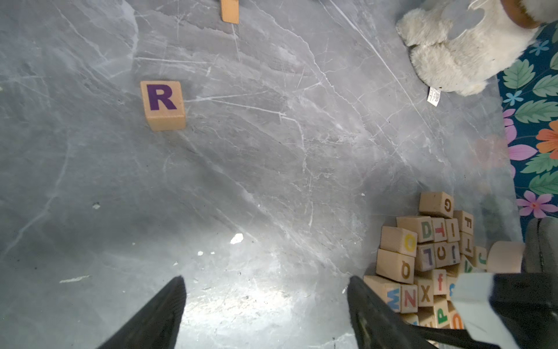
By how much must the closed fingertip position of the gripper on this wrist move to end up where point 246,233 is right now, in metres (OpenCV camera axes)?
(-0.024, 0.005, 0.103)

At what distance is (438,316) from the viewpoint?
24.7 cm

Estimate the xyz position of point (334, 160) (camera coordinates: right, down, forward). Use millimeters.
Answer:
(83, -18, 251)

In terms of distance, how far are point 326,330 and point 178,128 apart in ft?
0.839

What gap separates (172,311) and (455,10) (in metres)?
0.426

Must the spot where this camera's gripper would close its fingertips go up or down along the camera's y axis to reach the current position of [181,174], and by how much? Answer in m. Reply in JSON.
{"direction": "up", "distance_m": 0.051}

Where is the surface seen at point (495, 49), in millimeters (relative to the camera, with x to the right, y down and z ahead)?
(308, -160, 265)

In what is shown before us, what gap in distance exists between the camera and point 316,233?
0.750ft

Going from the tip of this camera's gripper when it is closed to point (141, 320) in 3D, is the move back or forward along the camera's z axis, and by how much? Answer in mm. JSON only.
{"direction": "back", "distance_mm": 28}

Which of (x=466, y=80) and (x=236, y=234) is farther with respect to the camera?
(x=466, y=80)

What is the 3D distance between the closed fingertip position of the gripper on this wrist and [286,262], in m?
0.123

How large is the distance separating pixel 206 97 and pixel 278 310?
0.218 m

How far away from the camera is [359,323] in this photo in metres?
0.086

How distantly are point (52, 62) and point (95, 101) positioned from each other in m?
0.040

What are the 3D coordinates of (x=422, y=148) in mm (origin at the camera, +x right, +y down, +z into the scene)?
(255, -42, 324)

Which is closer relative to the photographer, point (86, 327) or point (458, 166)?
point (86, 327)

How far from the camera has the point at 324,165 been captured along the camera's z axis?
24.5cm

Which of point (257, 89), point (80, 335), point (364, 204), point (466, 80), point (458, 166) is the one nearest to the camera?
point (80, 335)

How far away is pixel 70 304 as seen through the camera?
144 mm

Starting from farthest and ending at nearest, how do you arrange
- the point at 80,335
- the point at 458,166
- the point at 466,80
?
the point at 458,166
the point at 466,80
the point at 80,335

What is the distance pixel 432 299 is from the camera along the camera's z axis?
0.246 metres

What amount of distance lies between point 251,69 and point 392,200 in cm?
25.3

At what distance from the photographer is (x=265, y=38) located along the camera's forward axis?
23.4 cm

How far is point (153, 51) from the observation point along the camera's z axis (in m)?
0.185

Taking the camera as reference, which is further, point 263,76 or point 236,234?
point 263,76

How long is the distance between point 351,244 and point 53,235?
0.934 ft

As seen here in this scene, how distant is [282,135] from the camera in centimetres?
22.7
